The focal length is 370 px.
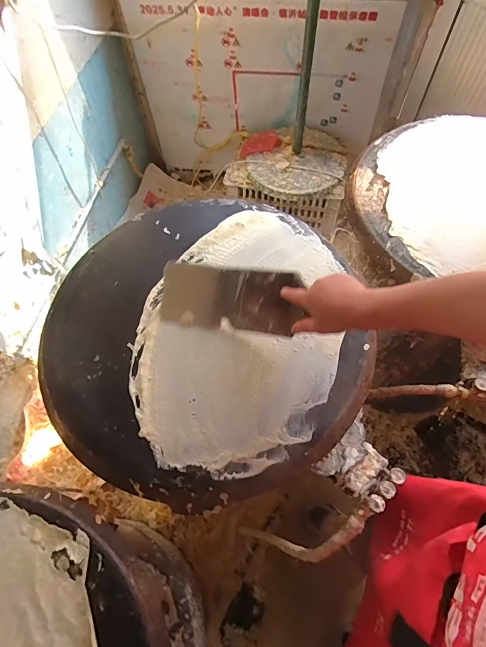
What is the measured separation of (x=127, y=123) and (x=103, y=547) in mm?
1703

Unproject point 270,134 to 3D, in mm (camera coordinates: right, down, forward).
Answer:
(117, -795, 1565)

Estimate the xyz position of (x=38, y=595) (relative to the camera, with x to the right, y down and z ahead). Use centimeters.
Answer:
(-28.5, 38.0, 51.9)

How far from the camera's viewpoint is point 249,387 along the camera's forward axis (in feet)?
2.114

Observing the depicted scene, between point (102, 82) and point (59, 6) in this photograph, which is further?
point (102, 82)

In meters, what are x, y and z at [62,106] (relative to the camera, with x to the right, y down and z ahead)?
(-0.582, -0.699, 1.197)

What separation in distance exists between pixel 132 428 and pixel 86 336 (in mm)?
208

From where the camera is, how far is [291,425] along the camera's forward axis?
0.616m

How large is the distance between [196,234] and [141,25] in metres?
1.121

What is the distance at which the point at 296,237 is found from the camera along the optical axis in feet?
2.684

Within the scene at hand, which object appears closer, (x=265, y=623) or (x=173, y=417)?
(x=173, y=417)

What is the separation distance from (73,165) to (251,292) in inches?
41.36

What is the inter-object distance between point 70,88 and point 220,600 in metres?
1.715

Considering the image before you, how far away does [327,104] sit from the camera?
156.2 cm

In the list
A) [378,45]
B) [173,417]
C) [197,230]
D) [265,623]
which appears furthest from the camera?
[378,45]

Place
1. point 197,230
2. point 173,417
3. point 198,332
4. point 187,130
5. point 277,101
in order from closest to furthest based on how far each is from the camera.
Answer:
1. point 173,417
2. point 198,332
3. point 197,230
4. point 277,101
5. point 187,130

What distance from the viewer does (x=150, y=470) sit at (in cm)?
59.2

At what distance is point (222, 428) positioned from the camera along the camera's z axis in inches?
24.20

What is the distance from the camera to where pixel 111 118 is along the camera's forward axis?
1556 millimetres

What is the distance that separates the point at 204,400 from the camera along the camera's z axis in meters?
0.635

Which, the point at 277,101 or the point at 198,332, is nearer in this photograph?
the point at 198,332

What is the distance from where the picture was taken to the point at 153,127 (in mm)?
1826

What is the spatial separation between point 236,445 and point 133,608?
262 mm
